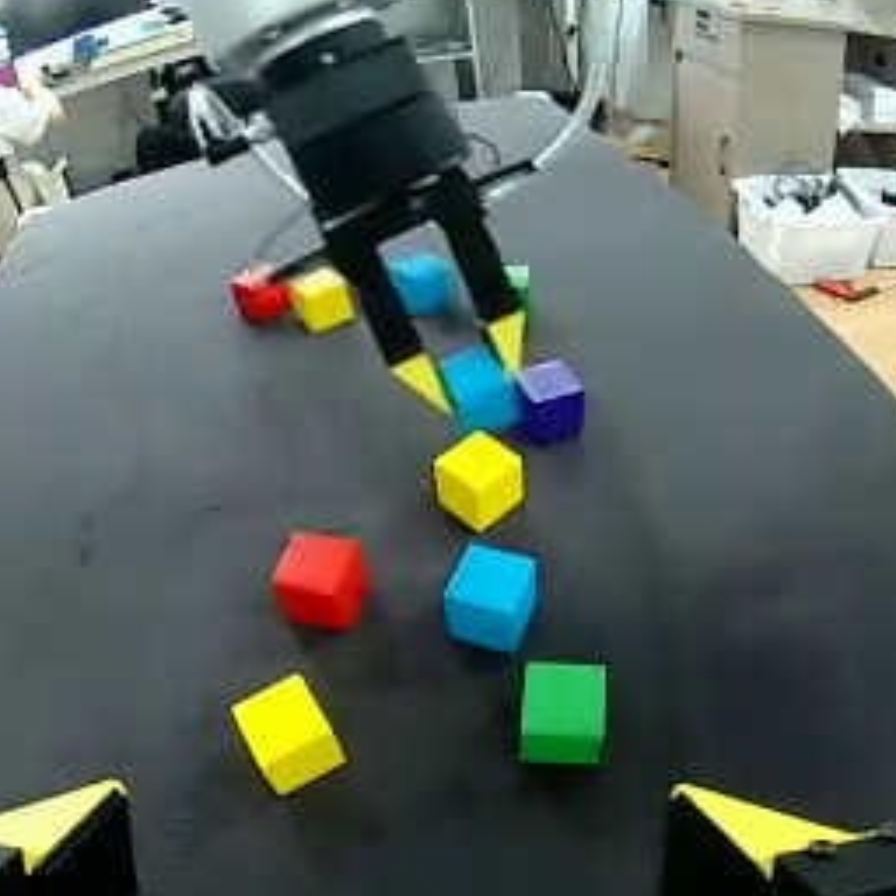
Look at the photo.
Q: If this photo were printed on thin paper and viewed through the back against a light, would the blue cube @ x=495, y=582 appear to the left or right of the yellow cube @ x=295, y=747?
A: left
Q: Of the yellow cube @ x=295, y=747 or the blue cube @ x=495, y=582, which would a right-moving sweep hit last?
A: the blue cube
Q: Reading the photo as a north-up map, which of the yellow cube @ x=295, y=747 or the red cube @ x=327, y=572 would you reach first when walking in from its northern edge?
A: the red cube
Q: A tight bounding box around the green cube @ x=565, y=694 must grow to also include the red cube @ x=327, y=572. Which side edge has to be pushed outward, the right or left one?
A: left
Q: Cropping in from just one edge, from which edge, top or bottom, would the purple cube @ x=551, y=390 survive longer than the blue cube @ x=495, y=582?
A: bottom
